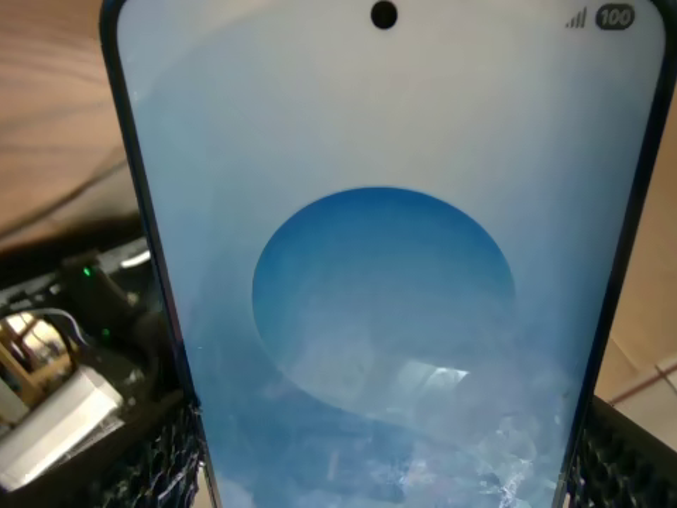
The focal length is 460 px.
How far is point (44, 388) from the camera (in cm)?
42.2
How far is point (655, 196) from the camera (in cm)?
82.3
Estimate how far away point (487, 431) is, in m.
0.088
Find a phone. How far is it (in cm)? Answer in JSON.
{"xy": [391, 148], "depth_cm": 6.8}
